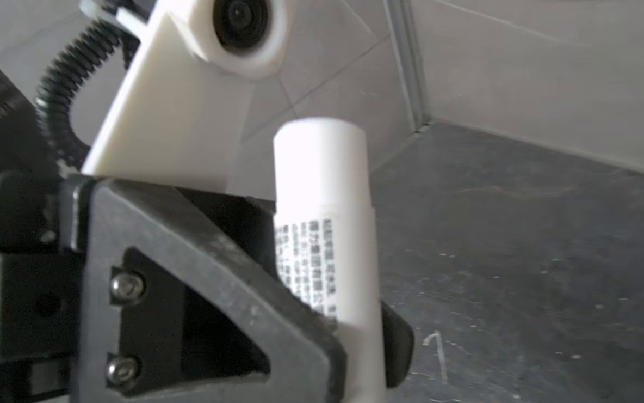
What's the camera's distance to the white glue stick at 329,263, in cm? Digits only.
7.8
What's the camera's distance to the point at 331,127, in cm? Digits only.
8.6
What's the camera's distance to the point at 317,247, in cm? Digits only.
7.9
What's the camera's distance to the point at 536,82, in cm? Digits only.
61.5
What's the camera's distance to the point at 300,274, in cm? Digits only.
7.9
What's the camera's distance to the point at 339,229, in cm? Digits only.
8.0
How far back from the lens is the point at 525,200, in cm? Digits only.
56.0
Can you tell how far the point at 392,339 is from the camera, in cm? Digits only.
9.0
